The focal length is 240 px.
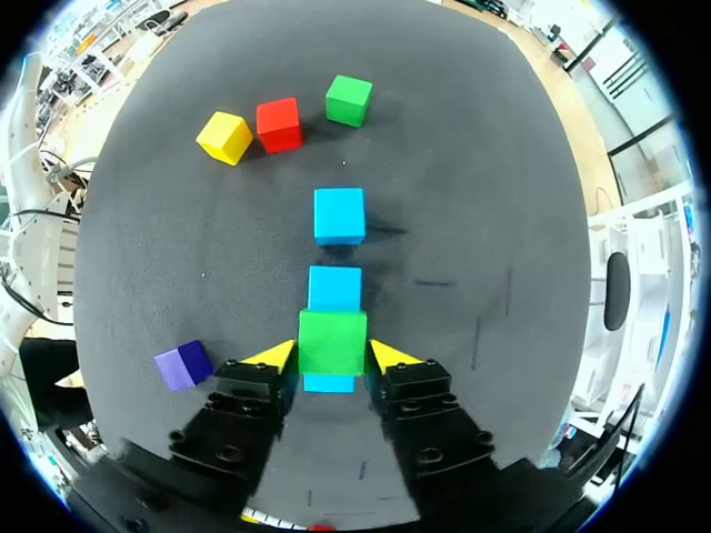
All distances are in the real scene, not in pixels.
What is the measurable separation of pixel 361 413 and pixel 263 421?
129 mm

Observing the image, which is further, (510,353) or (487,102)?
(487,102)

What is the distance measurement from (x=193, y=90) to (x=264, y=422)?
30.6cm

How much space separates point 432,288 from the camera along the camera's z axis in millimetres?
163

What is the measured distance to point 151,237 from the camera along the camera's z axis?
0.526 ft

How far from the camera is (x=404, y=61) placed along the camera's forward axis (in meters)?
0.186

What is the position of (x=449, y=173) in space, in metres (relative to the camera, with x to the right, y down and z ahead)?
(0.092, -0.071, 0.172)

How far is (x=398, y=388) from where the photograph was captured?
65 mm

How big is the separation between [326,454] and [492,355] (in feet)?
0.547

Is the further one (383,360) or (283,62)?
(283,62)

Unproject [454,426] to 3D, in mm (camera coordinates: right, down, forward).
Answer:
(34, 49, 49)

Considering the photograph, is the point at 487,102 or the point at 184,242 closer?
the point at 184,242

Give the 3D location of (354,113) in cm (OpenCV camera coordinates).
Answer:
(1.2, -11.3, 15.8)

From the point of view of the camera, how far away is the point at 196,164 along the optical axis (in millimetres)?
167

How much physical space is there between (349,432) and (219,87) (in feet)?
1.158

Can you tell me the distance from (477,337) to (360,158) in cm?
17.2

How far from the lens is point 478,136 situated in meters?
0.178

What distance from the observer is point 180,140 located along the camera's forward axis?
170mm

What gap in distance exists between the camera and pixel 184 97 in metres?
0.175

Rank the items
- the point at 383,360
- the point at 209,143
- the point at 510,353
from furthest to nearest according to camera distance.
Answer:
the point at 510,353
the point at 209,143
the point at 383,360

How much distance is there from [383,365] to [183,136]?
0.823ft

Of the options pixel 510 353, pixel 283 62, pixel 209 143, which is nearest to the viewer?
pixel 209 143

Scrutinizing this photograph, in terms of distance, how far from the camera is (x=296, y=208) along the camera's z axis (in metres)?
0.166
